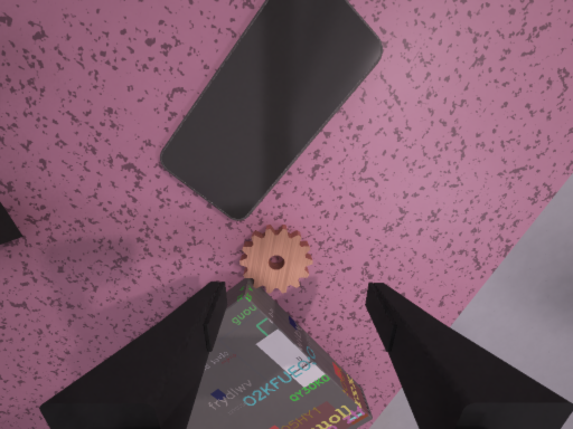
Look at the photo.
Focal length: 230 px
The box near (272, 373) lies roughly 4 inches from the fingertips.
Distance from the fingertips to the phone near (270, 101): 5 inches.
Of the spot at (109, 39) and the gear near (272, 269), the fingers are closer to the gear near (272, 269).
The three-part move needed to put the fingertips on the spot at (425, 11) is 3 inches to the right, 6 inches up and 2 inches forward.
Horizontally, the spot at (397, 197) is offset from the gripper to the right.
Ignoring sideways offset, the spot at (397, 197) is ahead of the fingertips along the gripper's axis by 2 inches.
